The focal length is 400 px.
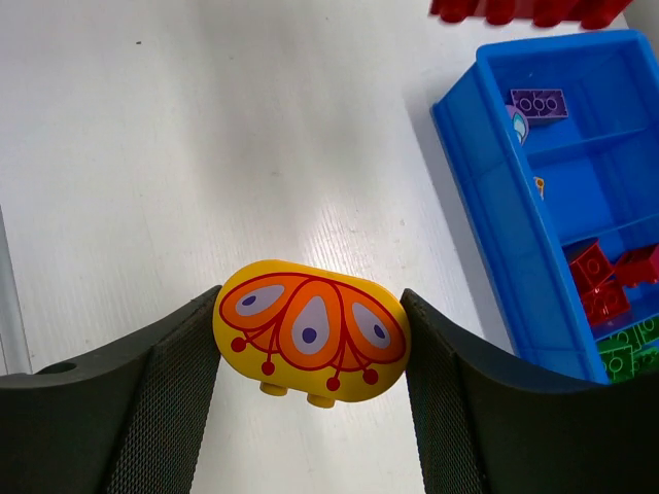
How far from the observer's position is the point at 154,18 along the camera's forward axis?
34.6 centimetres

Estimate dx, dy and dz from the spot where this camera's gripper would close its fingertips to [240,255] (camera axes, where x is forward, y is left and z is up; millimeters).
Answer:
(176, 66, 14)

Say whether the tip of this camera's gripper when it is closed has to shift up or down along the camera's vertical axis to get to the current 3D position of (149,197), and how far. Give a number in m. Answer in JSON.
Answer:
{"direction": "up", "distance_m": 0.061}

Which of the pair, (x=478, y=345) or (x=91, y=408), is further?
(x=478, y=345)

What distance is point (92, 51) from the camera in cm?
32.6

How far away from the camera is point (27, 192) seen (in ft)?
0.965

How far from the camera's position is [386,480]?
1.050 ft

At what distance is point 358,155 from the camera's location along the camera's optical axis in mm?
370

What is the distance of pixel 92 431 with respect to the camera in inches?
2.57

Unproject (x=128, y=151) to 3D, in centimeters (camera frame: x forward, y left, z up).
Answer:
(31.8, 16.0, 8.0)

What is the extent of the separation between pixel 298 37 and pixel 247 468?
0.374m

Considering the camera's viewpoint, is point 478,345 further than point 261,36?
No

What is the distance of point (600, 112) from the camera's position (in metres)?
0.422

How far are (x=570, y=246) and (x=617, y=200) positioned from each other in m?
0.100

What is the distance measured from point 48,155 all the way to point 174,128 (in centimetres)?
9.4

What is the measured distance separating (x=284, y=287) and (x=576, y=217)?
0.401 m

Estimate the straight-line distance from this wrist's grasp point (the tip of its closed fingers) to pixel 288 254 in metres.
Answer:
0.189

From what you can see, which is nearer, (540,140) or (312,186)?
(312,186)

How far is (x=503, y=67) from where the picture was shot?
350 mm

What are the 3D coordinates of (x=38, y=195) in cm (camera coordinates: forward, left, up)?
(29.6, 21.6, 4.3)

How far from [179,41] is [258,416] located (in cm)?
32.0

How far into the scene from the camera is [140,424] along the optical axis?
0.081 meters

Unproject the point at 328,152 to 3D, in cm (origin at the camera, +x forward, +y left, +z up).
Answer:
(36.3, 0.1, 9.0)

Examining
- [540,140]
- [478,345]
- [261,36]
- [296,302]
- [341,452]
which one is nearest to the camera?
[478,345]

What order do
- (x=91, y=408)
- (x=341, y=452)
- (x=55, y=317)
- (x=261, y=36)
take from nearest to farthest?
1. (x=91, y=408)
2. (x=55, y=317)
3. (x=341, y=452)
4. (x=261, y=36)

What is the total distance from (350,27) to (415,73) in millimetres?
79

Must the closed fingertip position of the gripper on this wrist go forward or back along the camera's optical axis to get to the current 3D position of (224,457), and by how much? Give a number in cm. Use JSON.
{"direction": "forward", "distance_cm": 14.4}
